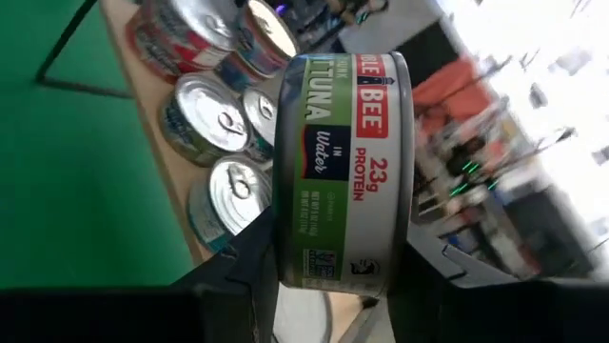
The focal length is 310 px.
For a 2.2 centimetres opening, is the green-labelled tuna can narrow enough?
no

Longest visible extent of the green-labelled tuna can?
about 7.0 centimetres

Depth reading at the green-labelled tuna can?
about 7.5 centimetres

